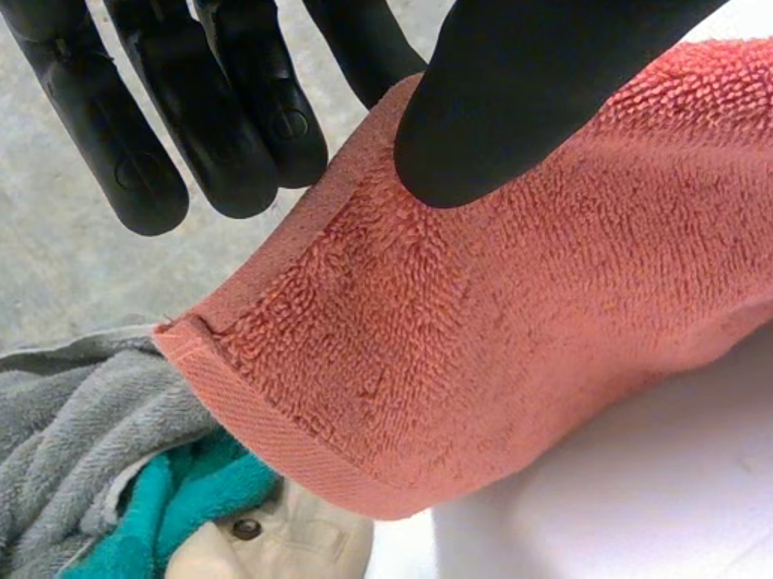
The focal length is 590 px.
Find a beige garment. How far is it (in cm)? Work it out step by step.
Position in the image: (293, 542)
Edge pixels: (200, 529), (372, 529)
Size in the image = 372 - 200 = 172 px
Actual size ≈ 8.9 cm
Depth = focal length · actual size / size in the image = 590 · 8.9 / 172 = 30.5 cm
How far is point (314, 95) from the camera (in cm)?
69.9
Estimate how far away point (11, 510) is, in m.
0.31
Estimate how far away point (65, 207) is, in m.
0.66
